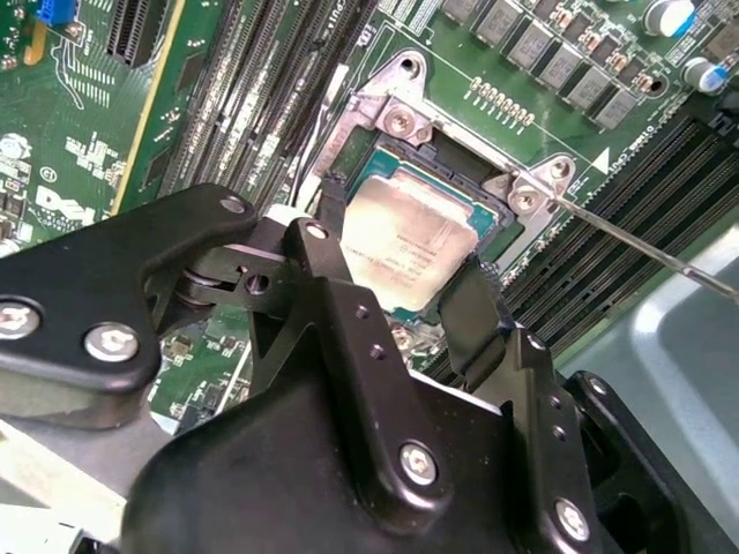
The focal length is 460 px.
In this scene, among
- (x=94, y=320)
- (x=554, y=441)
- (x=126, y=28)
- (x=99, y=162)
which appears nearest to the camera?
(x=94, y=320)

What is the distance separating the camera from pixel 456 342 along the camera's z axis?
5.43 inches

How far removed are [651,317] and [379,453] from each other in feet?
0.482

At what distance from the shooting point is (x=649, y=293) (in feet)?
0.547

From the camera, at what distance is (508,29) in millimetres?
117

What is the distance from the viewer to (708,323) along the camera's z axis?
148mm

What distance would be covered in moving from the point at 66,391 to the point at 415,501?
4.5 centimetres

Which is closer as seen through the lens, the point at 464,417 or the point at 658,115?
the point at 464,417

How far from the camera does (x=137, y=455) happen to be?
0.196ft

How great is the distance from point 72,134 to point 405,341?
132 mm

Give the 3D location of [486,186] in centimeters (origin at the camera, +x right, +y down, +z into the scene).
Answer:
(3.7, -2.8, 14.4)

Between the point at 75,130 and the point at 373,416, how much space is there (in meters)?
0.133

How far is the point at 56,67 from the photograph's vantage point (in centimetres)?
12.8

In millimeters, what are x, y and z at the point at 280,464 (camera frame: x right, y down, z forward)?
(-11, 25, 60)

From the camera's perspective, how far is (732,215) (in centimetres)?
14.8

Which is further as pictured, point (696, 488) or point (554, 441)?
point (696, 488)

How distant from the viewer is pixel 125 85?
131mm

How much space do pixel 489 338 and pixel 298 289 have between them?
56 mm

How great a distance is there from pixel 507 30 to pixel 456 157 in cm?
3.7

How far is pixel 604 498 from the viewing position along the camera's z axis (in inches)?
3.75

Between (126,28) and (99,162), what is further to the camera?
(99,162)

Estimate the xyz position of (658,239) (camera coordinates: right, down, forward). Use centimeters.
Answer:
(9.7, -1.2, 15.2)

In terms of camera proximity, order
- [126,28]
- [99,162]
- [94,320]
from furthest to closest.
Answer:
1. [99,162]
2. [126,28]
3. [94,320]
